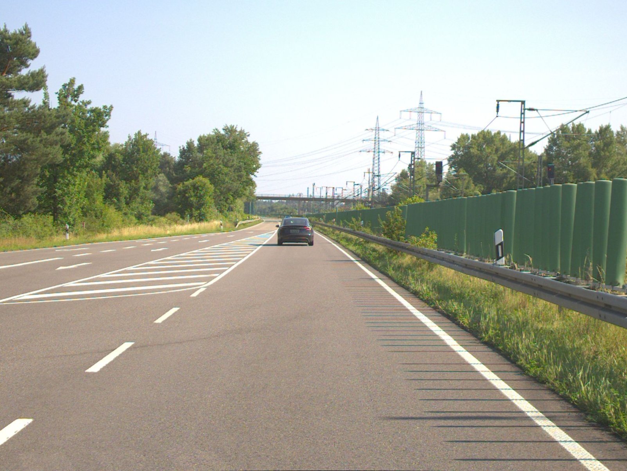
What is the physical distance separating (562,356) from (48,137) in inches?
2219

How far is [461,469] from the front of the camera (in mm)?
8179

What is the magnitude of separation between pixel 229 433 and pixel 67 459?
4.39 feet

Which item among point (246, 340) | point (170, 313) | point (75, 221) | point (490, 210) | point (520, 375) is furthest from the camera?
point (75, 221)

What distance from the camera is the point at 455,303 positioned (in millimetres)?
21814

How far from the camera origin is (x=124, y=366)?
1345cm

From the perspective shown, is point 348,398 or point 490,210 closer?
point 348,398

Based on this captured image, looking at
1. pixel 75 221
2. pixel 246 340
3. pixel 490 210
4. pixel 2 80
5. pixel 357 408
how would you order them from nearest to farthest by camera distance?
1. pixel 357 408
2. pixel 246 340
3. pixel 490 210
4. pixel 2 80
5. pixel 75 221

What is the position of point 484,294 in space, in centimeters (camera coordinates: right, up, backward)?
(291, -101, -2282)

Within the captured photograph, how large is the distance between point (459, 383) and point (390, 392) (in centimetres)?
86

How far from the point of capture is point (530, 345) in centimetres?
1423

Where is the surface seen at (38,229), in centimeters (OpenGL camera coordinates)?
(-1425, 32, -6987)

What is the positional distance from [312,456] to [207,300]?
49.9 ft

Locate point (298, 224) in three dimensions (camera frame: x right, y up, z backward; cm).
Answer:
(-76, 54, -6701)

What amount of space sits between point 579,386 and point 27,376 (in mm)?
5115

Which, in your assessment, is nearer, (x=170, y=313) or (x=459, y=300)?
(x=170, y=313)

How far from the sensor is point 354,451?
877 cm

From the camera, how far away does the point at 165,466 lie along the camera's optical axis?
8314mm

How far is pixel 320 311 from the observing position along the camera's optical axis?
70.2 feet

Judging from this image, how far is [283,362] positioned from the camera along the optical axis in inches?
554

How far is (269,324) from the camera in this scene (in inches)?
740

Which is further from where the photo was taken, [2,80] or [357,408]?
[2,80]

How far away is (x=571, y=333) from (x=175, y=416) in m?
7.30
